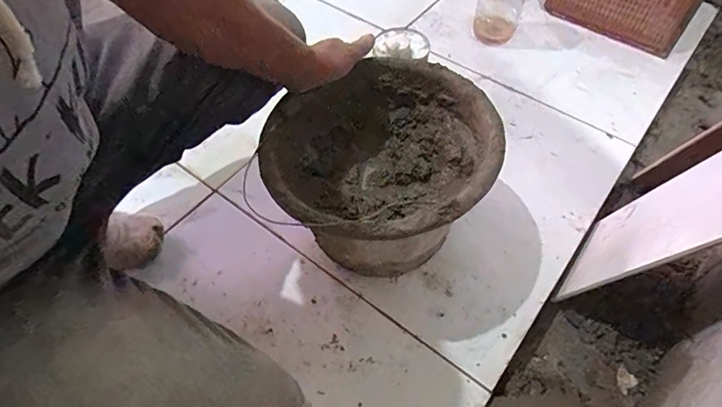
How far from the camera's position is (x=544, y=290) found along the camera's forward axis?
643 mm

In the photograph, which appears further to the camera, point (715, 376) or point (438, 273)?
point (438, 273)

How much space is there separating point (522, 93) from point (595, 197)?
0.26 meters

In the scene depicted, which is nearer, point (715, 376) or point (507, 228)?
point (715, 376)

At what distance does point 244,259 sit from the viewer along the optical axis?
683 mm

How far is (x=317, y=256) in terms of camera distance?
67.4cm

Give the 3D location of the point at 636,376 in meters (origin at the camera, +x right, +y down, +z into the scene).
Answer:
(0.365, 0.230, 0.613)

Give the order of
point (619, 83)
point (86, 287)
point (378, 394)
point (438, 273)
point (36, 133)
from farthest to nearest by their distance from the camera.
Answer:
point (619, 83)
point (438, 273)
point (378, 394)
point (86, 287)
point (36, 133)

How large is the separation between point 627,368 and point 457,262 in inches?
10.28

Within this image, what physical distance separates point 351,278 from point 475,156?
0.24m

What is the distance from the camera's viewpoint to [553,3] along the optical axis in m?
1.11

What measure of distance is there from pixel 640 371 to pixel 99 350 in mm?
639

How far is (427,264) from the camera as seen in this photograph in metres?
0.67

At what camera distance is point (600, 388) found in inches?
24.24

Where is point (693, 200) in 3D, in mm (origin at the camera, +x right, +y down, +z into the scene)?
(384, -4, 535)

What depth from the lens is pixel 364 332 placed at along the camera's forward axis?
2.015 feet

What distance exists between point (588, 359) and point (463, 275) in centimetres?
20.3

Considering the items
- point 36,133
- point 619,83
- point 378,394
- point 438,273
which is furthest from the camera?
point 619,83

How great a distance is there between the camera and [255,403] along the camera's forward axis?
269mm

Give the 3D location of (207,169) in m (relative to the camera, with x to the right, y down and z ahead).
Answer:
(-0.250, -0.056, 0.754)

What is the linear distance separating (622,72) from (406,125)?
54.4cm

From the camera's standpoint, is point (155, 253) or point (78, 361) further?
point (155, 253)

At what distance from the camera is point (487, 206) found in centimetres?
70.6
